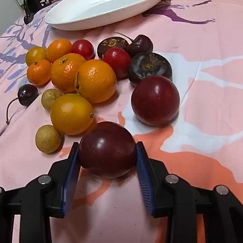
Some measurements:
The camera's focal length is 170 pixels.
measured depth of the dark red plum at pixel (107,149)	10.0 cm
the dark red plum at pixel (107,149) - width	3.7 cm
